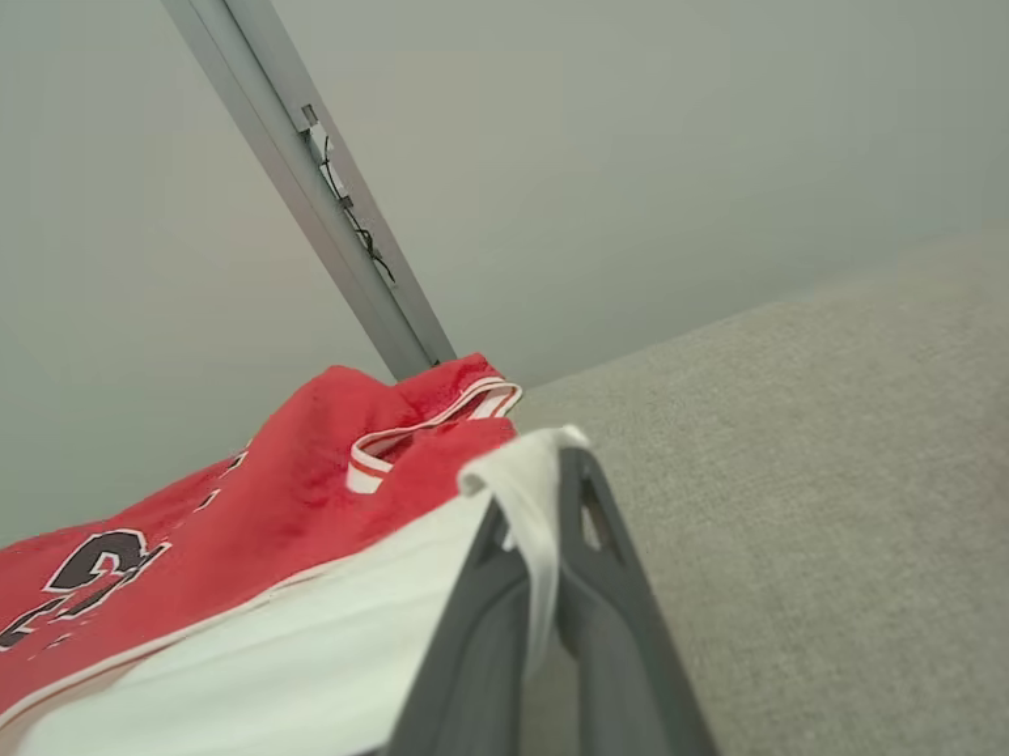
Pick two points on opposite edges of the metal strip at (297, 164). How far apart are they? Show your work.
True span ≈ 6.8 cm
Edges: (271, 180), (343, 137)
Span in the image = sqrt((343 - 271)^2 + (180 - 137)^2) = 84 px
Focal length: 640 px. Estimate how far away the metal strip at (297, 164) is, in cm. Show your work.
Distance = focal length * true span / span in the image = 640 * 6.8 / 84 = 51.8 cm
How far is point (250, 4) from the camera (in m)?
0.446
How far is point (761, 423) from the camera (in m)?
0.228
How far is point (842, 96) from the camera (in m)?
0.495
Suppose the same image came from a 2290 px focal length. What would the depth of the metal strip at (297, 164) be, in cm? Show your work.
Distance = focal length * true span / span in the image = 2290 * 6.8 / 84 = 185.4 cm
